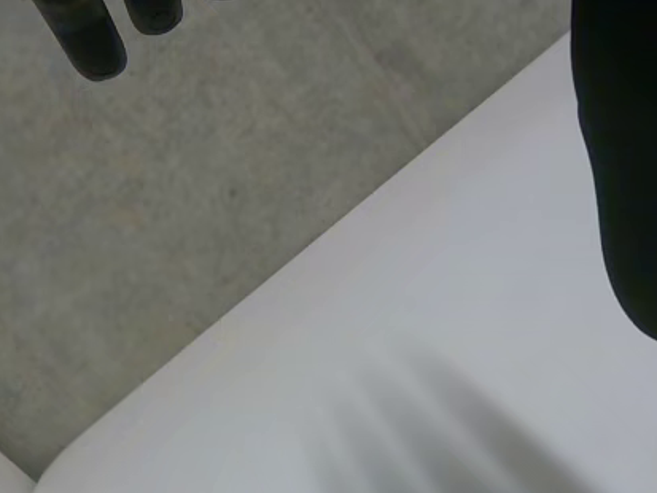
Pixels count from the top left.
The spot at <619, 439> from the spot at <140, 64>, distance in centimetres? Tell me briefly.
Around 56.1 centimetres, point to point.

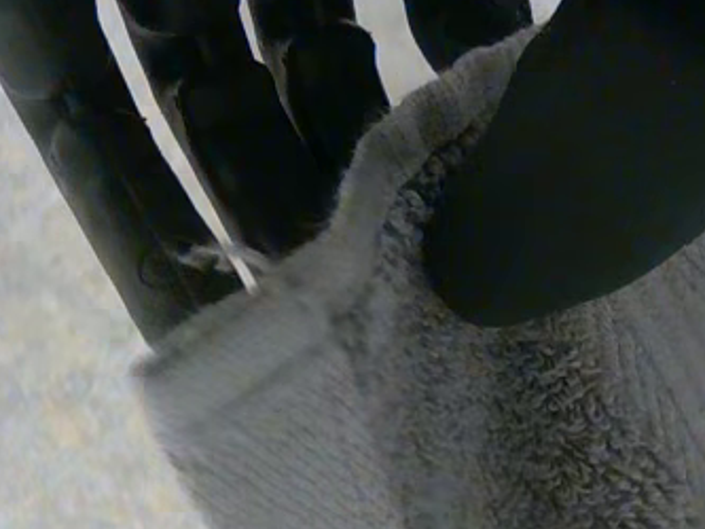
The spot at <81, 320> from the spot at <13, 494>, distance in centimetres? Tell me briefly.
Around 14.0 centimetres, point to point.

